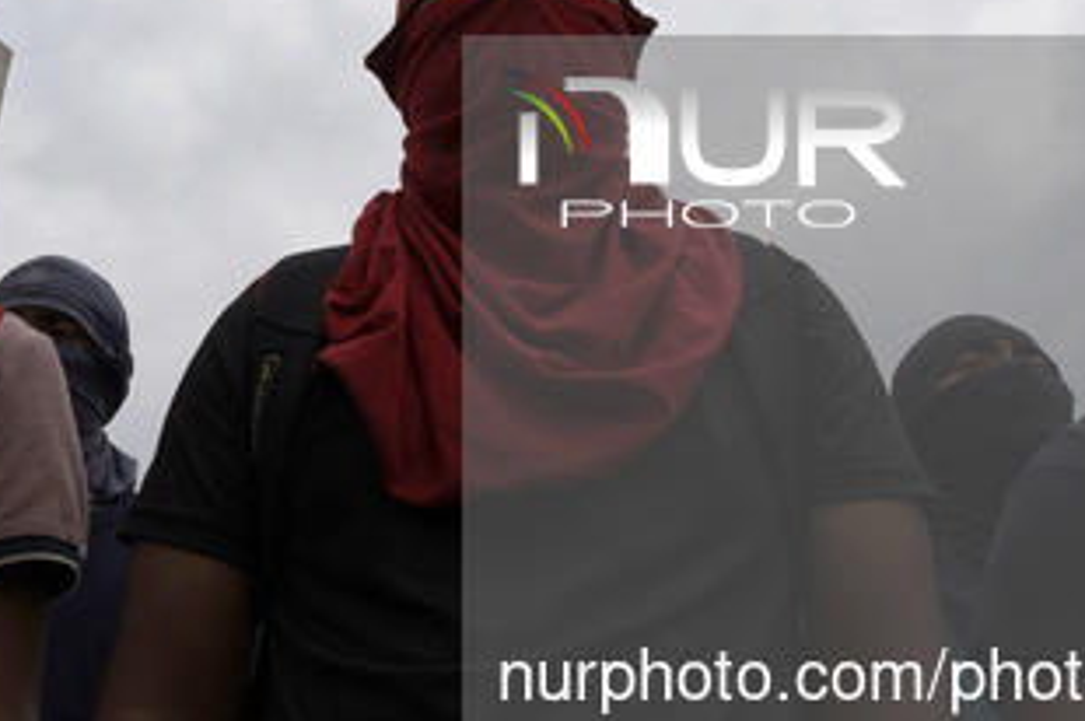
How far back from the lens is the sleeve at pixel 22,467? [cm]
roughly 108.4 cm
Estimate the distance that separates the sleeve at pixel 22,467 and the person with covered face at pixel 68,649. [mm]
roughly 684 mm
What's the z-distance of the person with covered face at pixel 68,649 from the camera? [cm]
roughly 170.4 cm
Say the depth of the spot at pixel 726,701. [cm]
roughly 92.9 cm
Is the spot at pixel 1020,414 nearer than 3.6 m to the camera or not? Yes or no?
yes
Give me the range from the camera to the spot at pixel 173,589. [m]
roughly 1.017 m
